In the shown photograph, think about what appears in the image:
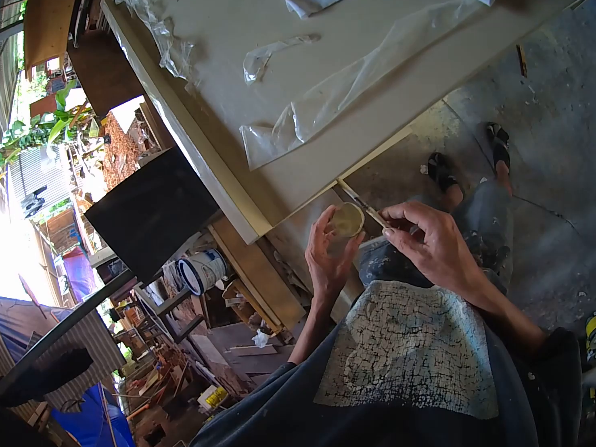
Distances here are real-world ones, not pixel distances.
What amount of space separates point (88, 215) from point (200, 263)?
611 mm

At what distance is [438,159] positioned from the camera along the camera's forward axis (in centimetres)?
100.4

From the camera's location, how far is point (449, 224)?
0.761ft

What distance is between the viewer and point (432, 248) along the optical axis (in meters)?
0.24

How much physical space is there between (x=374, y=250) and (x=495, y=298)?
34.5cm

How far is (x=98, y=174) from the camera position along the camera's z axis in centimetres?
218.9

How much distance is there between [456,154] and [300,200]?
1.14 metres

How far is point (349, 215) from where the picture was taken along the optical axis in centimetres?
41.3

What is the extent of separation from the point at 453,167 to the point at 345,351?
1094mm

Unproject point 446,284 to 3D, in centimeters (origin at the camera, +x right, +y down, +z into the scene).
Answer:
(16.2, 6.5, 22.9)

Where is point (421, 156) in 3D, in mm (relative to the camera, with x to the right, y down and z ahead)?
(608, -332, 1084)

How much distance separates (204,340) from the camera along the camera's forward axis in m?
2.48

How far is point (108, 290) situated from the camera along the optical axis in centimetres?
81.3

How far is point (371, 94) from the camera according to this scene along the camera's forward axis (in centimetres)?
11.6

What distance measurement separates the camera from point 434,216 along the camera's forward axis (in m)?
0.24

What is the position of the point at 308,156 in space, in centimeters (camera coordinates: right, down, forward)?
(0.7, -4.3, 15.7)
